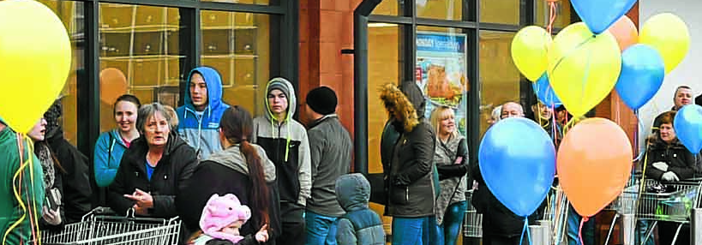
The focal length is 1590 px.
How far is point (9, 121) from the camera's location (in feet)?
18.6

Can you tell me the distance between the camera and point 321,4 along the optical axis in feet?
43.9

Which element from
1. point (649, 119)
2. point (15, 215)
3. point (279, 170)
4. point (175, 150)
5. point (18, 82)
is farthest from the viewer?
point (649, 119)

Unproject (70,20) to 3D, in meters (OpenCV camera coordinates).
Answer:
(-2.03, -0.74, 11.44)

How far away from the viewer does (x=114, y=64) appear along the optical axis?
1176cm

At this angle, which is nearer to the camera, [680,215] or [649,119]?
[680,215]

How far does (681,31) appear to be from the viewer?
12.6 meters

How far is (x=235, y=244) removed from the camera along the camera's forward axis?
8.31 m

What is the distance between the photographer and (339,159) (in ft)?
41.6

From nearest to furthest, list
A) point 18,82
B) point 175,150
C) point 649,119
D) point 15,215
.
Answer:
point 18,82, point 15,215, point 175,150, point 649,119

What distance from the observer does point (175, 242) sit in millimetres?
9041

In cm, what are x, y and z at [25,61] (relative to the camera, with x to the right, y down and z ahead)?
(-114, -22, 553)

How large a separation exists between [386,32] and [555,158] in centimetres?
689

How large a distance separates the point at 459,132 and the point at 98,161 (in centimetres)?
560

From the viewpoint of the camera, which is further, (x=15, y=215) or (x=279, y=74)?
(x=279, y=74)

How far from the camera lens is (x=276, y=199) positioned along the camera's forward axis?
9.13 m

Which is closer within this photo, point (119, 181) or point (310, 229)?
point (119, 181)

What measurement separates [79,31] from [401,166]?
295 centimetres

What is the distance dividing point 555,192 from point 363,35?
2309mm

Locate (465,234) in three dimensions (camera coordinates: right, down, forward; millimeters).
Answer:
(1089, 1062, 15067)

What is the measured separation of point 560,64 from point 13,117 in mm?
3440

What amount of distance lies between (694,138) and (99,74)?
18.6 feet

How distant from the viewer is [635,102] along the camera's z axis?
35.7 feet
